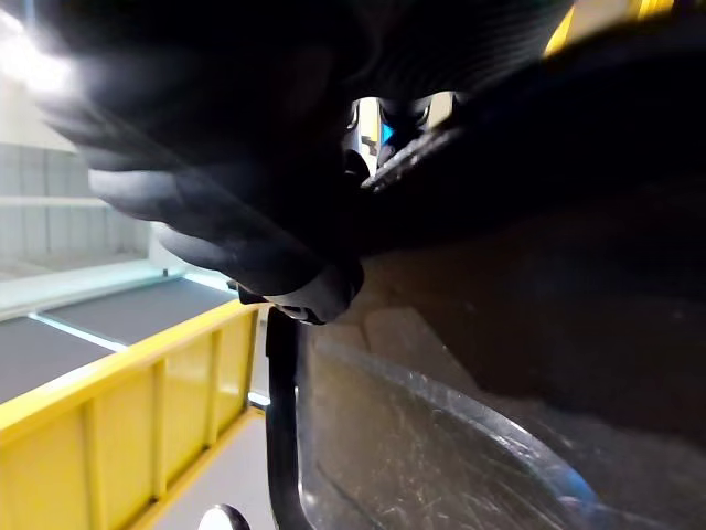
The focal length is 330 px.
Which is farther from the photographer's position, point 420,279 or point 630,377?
point 420,279

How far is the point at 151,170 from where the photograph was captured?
0.165 ft

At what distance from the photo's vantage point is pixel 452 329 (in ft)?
0.383

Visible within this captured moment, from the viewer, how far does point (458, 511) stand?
0.123 metres

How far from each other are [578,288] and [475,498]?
0.082m

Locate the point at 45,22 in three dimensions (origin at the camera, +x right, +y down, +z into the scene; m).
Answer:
(-0.034, -0.029, 0.037)

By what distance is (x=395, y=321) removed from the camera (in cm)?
13.2

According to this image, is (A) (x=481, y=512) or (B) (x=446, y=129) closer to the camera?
(B) (x=446, y=129)

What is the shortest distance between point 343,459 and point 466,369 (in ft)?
0.285

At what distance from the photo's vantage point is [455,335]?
11.6cm

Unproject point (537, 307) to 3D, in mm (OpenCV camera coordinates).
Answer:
(57, 9, 98)

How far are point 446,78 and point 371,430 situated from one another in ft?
0.444

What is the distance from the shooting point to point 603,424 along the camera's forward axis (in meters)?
0.092

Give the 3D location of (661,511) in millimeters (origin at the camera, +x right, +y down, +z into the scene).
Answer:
(84, 62, 85)

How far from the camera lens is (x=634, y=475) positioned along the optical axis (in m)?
0.089

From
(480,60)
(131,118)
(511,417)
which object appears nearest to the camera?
(131,118)

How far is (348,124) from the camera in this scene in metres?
0.062

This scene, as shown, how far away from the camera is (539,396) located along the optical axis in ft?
0.329

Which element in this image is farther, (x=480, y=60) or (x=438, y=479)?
(x=438, y=479)

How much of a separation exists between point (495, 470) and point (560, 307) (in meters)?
0.060

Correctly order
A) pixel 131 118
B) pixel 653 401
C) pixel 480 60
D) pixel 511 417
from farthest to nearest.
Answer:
1. pixel 511 417
2. pixel 653 401
3. pixel 480 60
4. pixel 131 118

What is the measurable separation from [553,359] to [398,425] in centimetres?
6.7

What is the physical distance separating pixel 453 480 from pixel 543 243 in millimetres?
91
